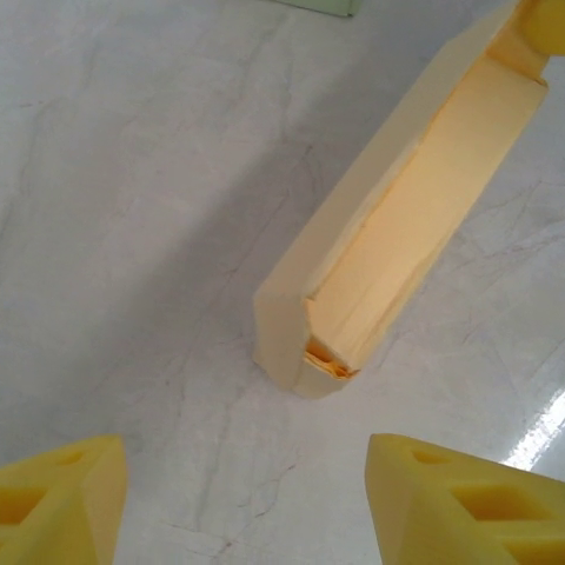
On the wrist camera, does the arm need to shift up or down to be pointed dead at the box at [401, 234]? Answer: Nudge it up.
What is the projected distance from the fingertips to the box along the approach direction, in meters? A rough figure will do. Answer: 0.09 m forward.
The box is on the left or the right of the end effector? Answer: Easy: right.
